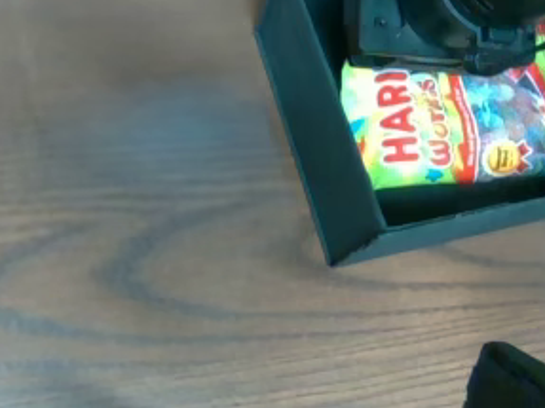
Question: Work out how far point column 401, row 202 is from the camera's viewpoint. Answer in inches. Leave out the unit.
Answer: 16.3

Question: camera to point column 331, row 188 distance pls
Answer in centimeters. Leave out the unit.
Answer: 37.8

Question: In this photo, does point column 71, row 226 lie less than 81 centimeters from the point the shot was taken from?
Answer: yep

